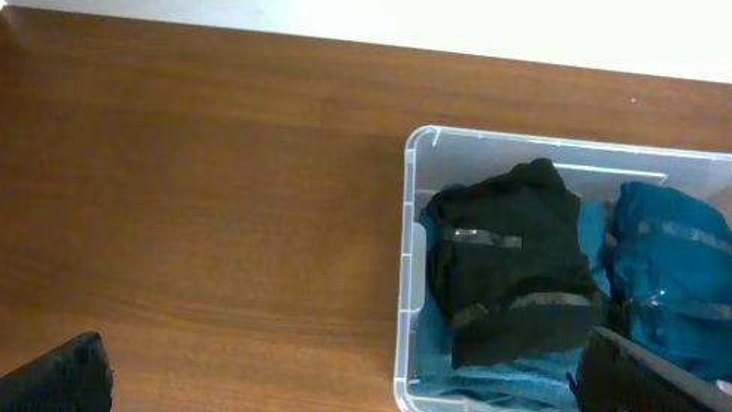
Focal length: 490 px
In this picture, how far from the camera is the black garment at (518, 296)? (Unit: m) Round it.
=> Depth: 0.44 m.
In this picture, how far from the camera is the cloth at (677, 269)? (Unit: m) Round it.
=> Depth: 0.47 m.
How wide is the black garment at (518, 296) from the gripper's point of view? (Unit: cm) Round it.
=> About 15 cm across.
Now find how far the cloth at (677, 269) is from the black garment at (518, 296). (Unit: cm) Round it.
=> About 17 cm, straight-line.
